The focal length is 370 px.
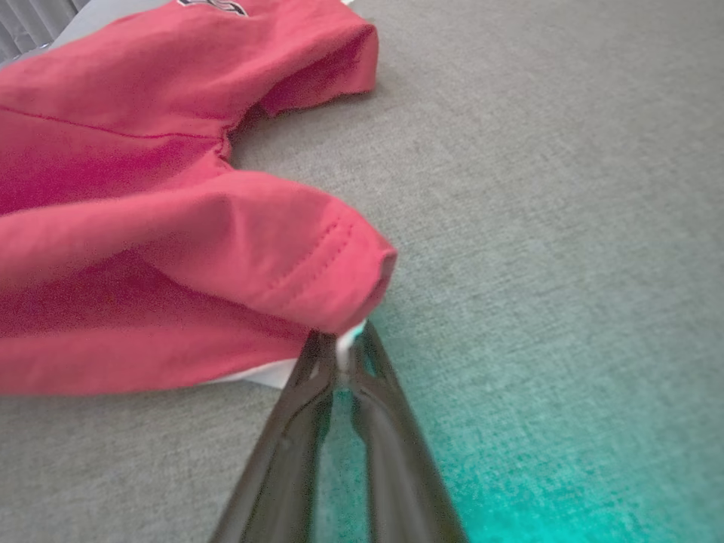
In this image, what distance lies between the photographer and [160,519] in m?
0.076

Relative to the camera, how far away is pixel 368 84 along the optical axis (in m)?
0.162

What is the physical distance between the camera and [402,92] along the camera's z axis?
16.6 centimetres

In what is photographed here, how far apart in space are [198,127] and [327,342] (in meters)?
0.101

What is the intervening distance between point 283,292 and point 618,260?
8.8cm

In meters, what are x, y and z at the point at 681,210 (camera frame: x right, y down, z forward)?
(0.090, -0.017, 0.109)

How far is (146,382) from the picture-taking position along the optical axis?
0.091 metres

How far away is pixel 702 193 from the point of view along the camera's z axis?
11.2 centimetres

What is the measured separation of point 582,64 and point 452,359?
14.4cm

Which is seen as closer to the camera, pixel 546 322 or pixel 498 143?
pixel 546 322

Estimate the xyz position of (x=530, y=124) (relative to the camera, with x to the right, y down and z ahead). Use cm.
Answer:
(6.0, -5.2, 14.0)

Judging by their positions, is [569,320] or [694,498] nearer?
[694,498]

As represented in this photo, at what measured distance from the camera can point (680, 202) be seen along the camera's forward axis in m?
0.111

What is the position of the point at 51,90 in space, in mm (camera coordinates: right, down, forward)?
(-98, -58, 113)

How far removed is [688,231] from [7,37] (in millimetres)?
4185

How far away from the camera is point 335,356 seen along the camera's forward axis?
0.275 feet

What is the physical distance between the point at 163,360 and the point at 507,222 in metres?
0.104

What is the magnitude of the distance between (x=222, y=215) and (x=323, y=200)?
2.3cm

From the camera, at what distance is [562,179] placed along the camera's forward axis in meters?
0.121

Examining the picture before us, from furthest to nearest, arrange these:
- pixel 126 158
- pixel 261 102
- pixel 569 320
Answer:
pixel 261 102 > pixel 126 158 > pixel 569 320

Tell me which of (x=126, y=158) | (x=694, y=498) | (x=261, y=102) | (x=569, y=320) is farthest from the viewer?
(x=261, y=102)

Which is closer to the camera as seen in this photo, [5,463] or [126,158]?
[5,463]

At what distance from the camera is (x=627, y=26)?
180 millimetres
